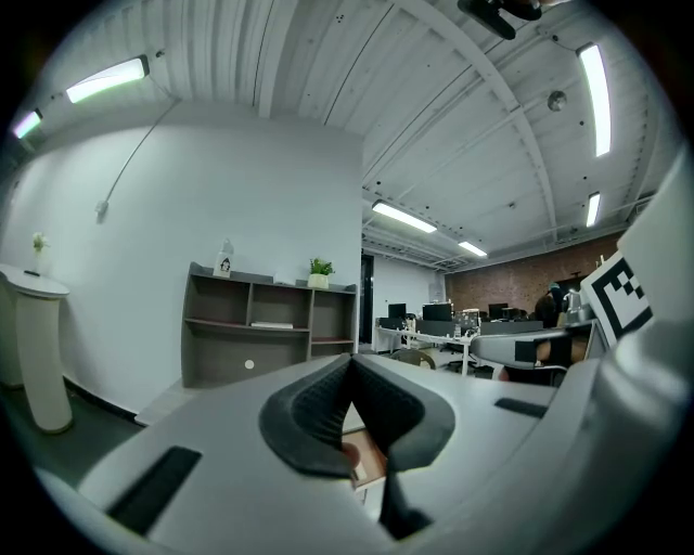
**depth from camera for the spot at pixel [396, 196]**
I'd estimate 2.33 m.

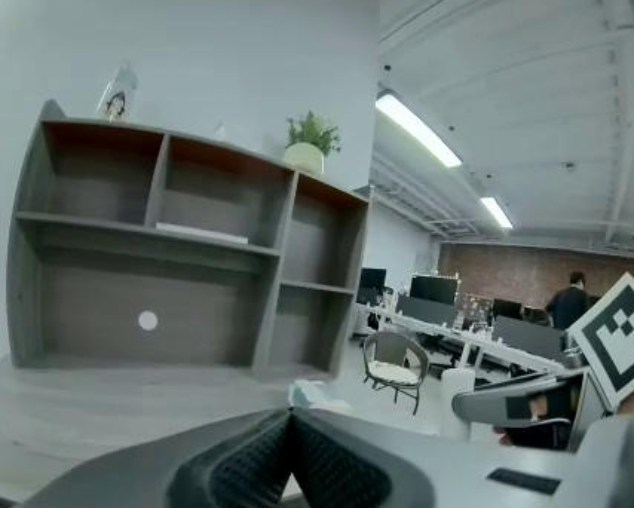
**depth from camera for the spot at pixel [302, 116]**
I'd estimate 0.71 m.

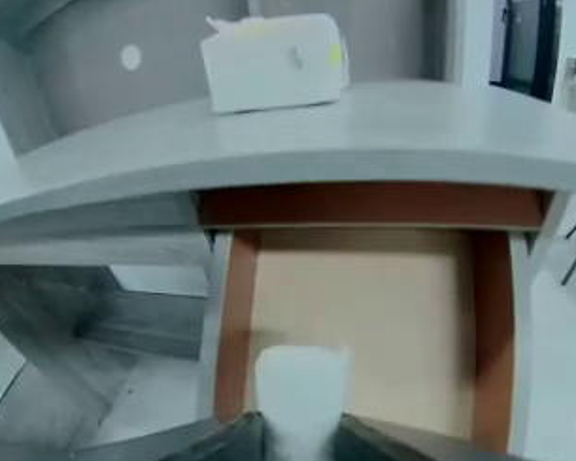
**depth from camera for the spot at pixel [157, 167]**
I'd estimate 0.11 m.

